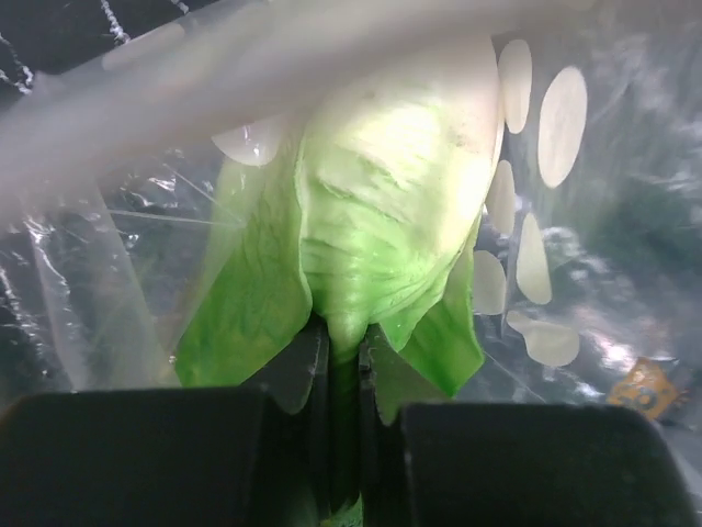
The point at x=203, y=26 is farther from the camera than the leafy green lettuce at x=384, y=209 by 7.8 cm.
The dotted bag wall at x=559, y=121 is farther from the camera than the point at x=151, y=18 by 6.5 cm.
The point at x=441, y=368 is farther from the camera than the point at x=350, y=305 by 4.2 cm.
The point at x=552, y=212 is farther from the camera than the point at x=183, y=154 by 5.9 cm.
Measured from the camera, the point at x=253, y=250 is 14.0 cm away.
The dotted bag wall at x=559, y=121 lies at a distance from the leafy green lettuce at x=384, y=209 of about 19.8 cm.
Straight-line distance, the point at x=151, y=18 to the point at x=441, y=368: 20.8 cm.
